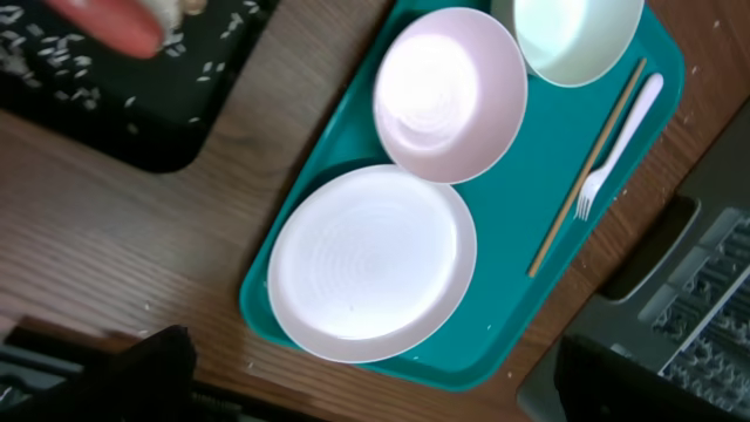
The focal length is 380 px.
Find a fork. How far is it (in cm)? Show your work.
Position in the image: (654, 82)
Edge pixels: (576, 217), (658, 74)
Size in the image = √((658 − 576)² + (217 − 74)²) = 165 px
Physical size ≈ 15.9 cm
Depth = focal length × physical size / size in the image = 380 × 15.9 / 165 = 36.6 cm
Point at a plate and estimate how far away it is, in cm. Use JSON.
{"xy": [373, 256], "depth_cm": 34.0}
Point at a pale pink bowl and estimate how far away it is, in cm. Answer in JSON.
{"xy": [451, 86], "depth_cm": 29.9}
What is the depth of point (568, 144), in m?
0.374
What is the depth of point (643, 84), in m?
0.378
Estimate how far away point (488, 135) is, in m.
0.298
